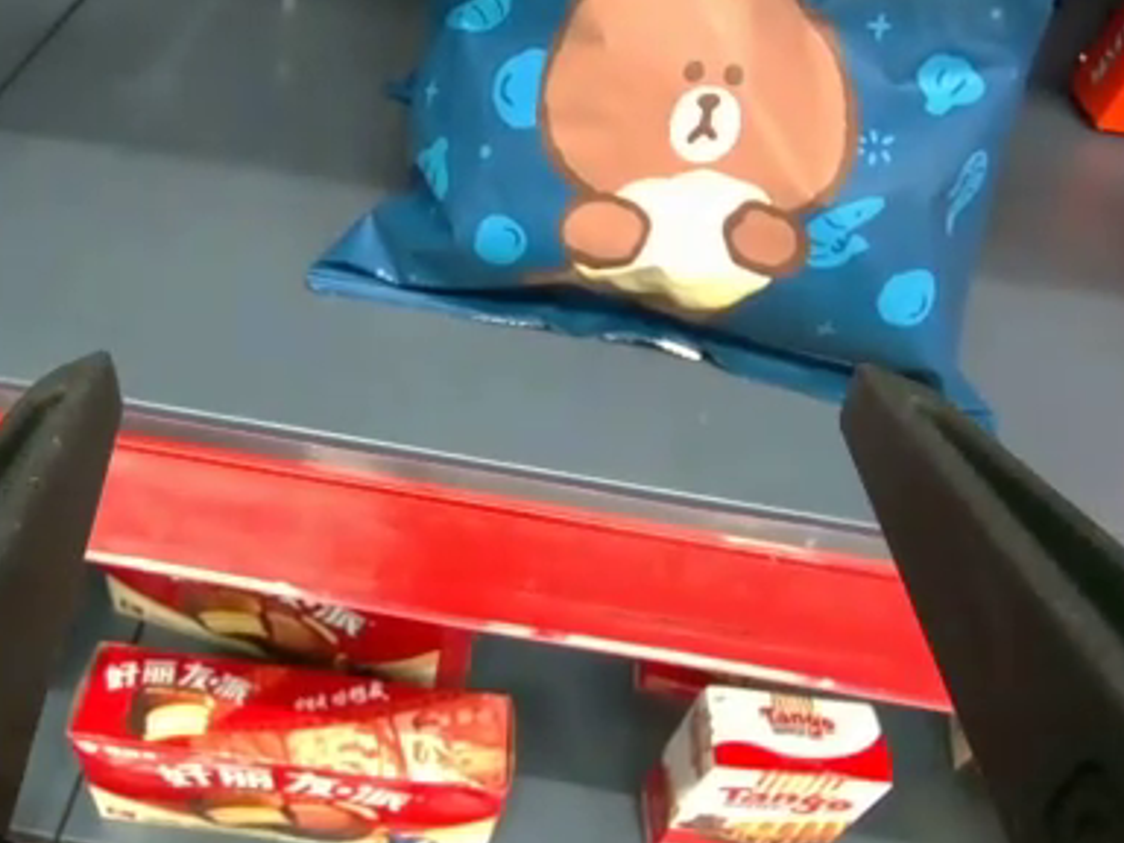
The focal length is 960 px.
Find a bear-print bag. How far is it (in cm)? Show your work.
Position in the image: (712, 92)
Opposite edges: (438, 36), (1000, 151)
Span in the image = √((1000 - 438)² + (151 - 36)²) = 574 px
Physical span ≈ 16.4 cm
Distance = focal length × physical span / span in the image = 960 × 16.4 / 574 = 27.4 cm
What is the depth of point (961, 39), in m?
0.260
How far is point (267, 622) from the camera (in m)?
0.632
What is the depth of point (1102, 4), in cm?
45.0
